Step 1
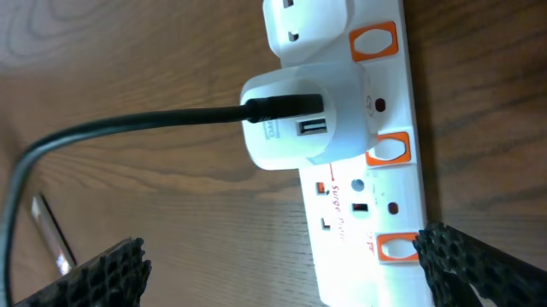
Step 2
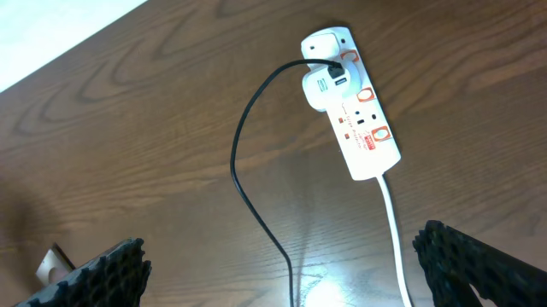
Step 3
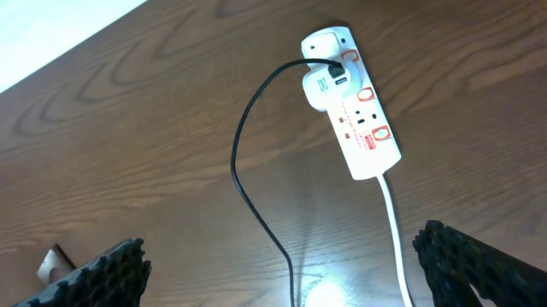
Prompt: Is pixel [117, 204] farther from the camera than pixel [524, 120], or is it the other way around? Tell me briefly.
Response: Pixel [117, 204] is more distant.

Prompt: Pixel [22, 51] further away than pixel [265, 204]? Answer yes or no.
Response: yes

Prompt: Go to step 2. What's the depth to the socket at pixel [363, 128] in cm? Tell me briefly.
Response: 35.4 cm, roughly.

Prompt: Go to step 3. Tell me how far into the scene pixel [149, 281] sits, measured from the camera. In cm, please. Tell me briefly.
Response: Estimated at 48.5 cm.

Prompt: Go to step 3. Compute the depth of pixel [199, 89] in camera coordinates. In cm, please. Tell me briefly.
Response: It's 45.9 cm away.

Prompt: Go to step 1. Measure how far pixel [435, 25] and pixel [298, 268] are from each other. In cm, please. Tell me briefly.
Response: I get 18.8 cm.

